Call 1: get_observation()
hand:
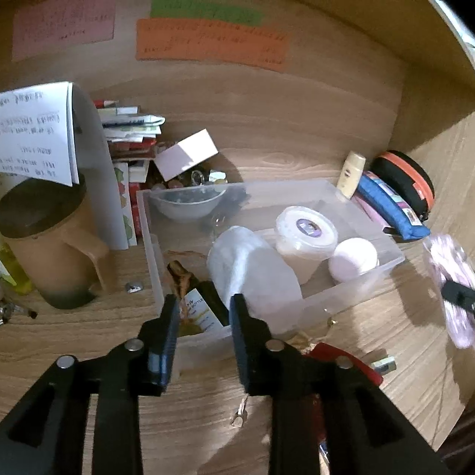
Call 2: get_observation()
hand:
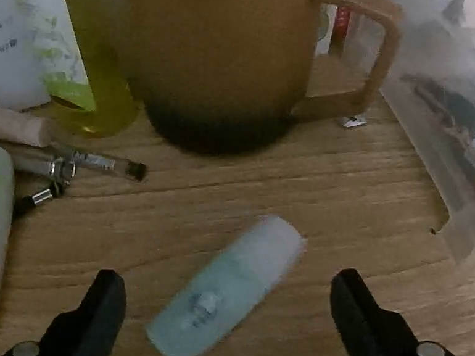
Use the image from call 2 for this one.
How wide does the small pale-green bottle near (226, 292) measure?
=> 1.0 inches
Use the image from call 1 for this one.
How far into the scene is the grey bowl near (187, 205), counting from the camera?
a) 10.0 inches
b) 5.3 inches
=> a
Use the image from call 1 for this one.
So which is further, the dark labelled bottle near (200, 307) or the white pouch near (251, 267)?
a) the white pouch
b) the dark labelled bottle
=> b
